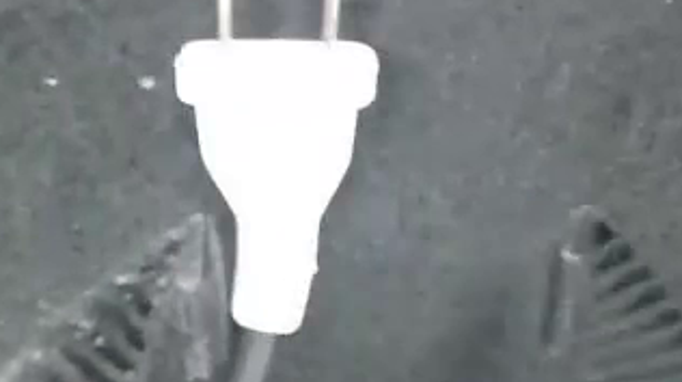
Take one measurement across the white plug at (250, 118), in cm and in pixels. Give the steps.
True span ≈ 2.3 cm
Opposite edges: (180, 96), (350, 151)
Span in the image = √((350 - 180)² + (151 - 96)²) = 179 px
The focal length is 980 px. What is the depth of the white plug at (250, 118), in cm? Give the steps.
Distance = focal length × true span / span in the image = 980 × 2.3 / 179 = 12.6 cm
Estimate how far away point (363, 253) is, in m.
0.138
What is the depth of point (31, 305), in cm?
13.2
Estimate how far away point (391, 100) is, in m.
0.134
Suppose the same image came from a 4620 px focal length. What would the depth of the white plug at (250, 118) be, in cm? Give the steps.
Distance = focal length × true span / span in the image = 4620 × 2.3 / 179 = 59.4 cm
